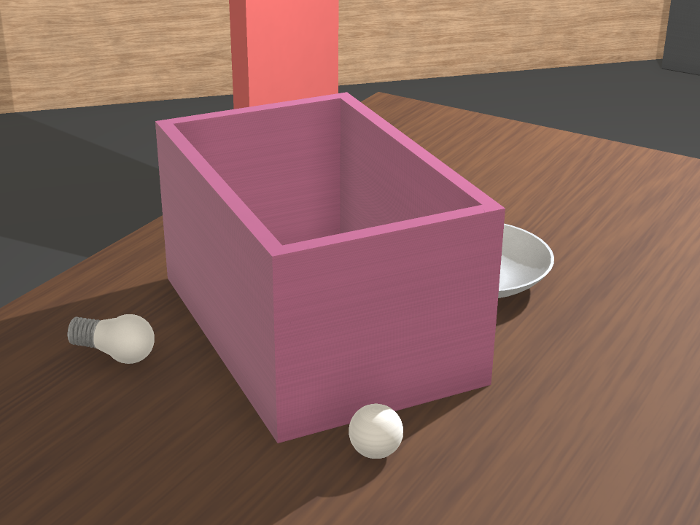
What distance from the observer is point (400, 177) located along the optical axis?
3.376 feet

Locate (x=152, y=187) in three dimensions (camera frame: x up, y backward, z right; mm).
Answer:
(204, -3057, -540)

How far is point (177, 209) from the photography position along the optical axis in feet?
3.438

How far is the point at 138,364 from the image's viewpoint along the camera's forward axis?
1001 millimetres

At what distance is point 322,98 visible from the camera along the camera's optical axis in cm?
111.7

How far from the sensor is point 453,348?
938 mm

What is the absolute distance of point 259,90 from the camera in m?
2.330

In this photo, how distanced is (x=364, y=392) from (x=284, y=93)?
1.579m

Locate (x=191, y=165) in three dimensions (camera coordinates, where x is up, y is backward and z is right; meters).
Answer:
(0.085, -0.973, -0.138)

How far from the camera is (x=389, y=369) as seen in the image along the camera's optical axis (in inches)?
36.12

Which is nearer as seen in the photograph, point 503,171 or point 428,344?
point 428,344

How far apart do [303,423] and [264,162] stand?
0.315 metres

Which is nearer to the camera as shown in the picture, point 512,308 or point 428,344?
point 428,344

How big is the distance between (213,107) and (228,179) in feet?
8.397

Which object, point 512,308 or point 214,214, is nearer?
point 214,214

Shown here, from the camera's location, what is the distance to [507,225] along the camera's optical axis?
1185 mm

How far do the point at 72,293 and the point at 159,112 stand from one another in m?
2.528

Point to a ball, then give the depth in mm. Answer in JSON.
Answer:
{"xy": [375, 431], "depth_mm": 860}
